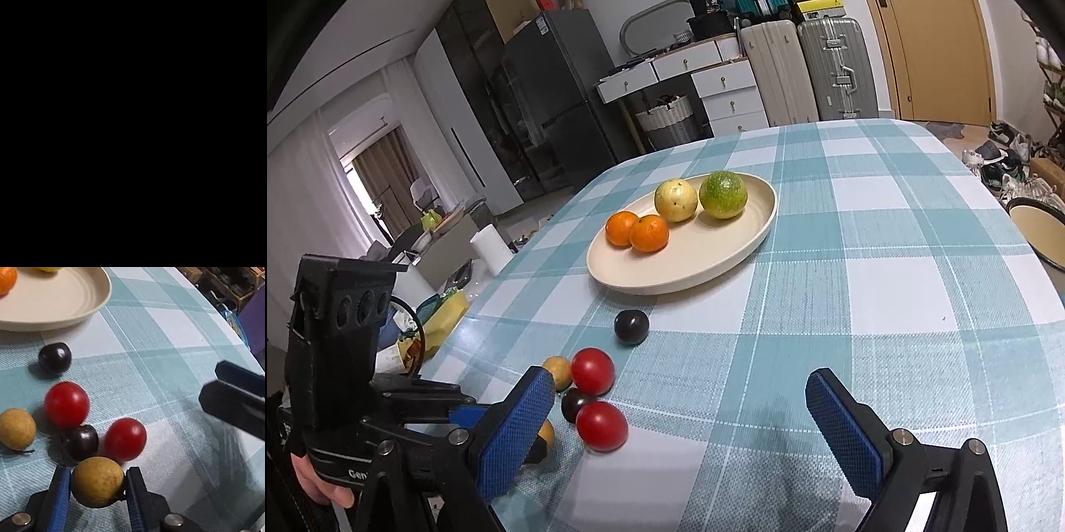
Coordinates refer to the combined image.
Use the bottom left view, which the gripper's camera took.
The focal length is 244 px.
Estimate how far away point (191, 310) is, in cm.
34.9
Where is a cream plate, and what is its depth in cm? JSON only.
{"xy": [64, 297], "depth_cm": 24.6}
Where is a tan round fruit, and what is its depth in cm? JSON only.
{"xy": [97, 482], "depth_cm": 11.3}
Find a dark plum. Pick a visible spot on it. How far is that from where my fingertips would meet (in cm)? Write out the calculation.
Where the fingertips would meet: pixel (97, 473), depth ≈ 13.1 cm
Dark plum: pixel (79, 442), depth ≈ 14.8 cm
Forward = object depth - fingertip depth = 14.8 - 13.1 = 1.7 cm
Right of the fingertips ≈ -1.1 cm
Down from the fingertips ≈ -1.5 cm
Straight-line distance = √(forward² + right² + down²) = √(1.7² + (-1.1)² + (-1.5)²) = 2.5 cm
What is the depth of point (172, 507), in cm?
16.6
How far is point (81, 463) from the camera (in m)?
0.122
